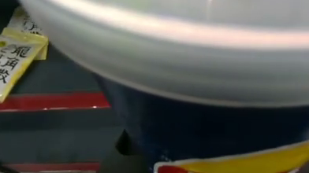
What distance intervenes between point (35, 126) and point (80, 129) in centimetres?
17.6

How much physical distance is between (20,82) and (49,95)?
8.1cm

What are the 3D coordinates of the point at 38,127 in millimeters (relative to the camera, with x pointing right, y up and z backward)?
(-427, -153, -1029)

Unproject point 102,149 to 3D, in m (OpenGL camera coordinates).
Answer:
(-0.183, -0.226, -0.949)

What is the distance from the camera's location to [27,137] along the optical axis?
3.335ft

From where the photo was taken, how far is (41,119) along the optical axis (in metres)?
1.044

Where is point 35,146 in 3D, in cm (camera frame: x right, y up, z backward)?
(-42.4, -21.9, -99.4)

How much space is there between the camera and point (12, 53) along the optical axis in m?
0.673

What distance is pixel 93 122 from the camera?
1.003 m

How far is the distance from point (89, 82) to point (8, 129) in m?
0.599

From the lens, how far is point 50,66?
0.668 meters

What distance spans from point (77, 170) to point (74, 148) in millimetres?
79

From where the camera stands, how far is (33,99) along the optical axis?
0.640m

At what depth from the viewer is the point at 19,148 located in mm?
1000

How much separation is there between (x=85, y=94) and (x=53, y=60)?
0.137 meters

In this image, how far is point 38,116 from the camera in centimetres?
104.4

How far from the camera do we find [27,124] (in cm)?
104.2

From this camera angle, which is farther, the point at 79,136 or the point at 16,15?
the point at 79,136

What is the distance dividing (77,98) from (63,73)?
7.4 centimetres
